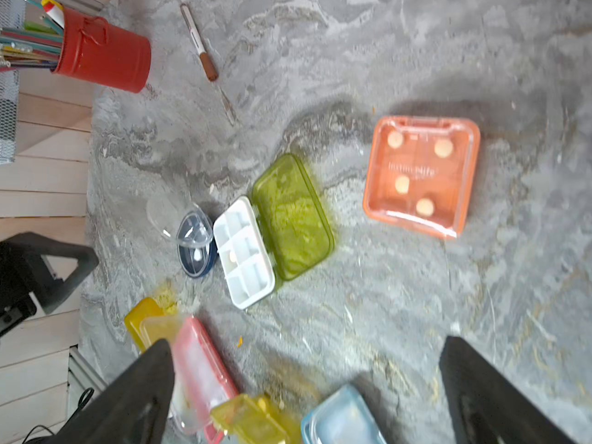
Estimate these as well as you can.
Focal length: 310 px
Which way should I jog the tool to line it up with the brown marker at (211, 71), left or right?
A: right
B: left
B

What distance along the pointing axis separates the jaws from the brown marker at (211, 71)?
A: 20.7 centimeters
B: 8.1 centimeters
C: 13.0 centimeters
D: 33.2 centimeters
D

